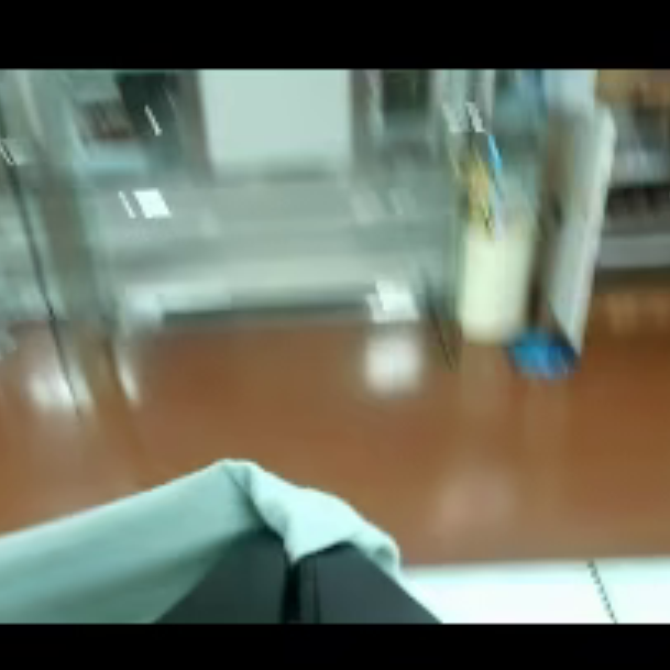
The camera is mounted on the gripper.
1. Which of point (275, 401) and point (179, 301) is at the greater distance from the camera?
Point (179, 301)
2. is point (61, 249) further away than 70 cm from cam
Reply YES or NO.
YES
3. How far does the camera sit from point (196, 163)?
Around 115.0 cm
